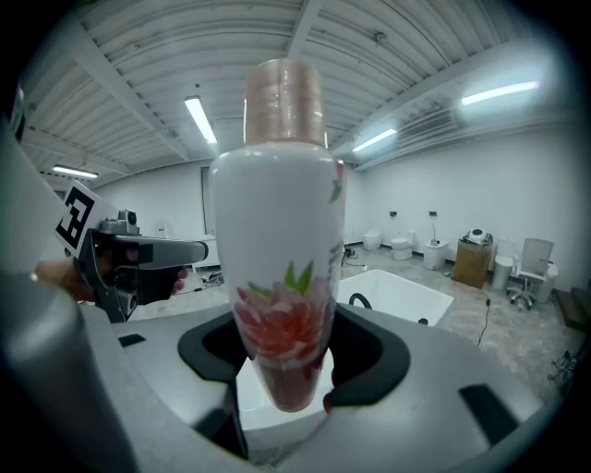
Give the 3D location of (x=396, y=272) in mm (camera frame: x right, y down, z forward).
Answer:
(2009, 755, 2378)

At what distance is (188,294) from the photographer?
6.430 feet

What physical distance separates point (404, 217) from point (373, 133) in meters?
2.268

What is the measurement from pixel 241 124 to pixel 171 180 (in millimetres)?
2507

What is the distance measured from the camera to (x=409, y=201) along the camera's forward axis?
2.964 metres

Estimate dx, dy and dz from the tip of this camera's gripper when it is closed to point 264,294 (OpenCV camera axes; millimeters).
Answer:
(-7, -27, -49)

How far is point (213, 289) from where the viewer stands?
7.051 ft

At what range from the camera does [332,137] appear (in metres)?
2.910

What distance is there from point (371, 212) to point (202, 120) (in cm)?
488.4

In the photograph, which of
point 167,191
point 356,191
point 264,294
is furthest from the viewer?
point 356,191

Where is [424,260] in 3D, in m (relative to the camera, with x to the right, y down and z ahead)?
(2.692, 0.562, 2.285)

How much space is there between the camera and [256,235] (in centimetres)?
5.4

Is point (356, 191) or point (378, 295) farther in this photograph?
point (356, 191)

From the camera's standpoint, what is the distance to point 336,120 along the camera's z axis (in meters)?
2.250

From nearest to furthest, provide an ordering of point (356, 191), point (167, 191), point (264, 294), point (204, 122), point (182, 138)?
point (264, 294)
point (204, 122)
point (182, 138)
point (167, 191)
point (356, 191)

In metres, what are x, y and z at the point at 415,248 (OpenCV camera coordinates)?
(3.095, 0.361, 2.966)

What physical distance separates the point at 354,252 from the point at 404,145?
9.609ft

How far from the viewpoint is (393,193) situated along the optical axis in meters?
3.375

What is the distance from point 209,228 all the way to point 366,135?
4.419 m

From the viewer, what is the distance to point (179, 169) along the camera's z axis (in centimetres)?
292.1

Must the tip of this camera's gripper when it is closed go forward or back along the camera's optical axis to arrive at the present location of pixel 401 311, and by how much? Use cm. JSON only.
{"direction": "forward", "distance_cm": 78.5}

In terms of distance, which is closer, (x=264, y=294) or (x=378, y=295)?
(x=264, y=294)

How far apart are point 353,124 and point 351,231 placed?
3105mm

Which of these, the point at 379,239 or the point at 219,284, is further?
the point at 379,239

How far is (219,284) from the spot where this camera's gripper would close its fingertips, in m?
2.792

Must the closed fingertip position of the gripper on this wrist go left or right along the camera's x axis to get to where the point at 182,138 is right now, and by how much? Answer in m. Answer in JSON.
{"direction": "left", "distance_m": 2.292}

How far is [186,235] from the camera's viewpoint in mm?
3131
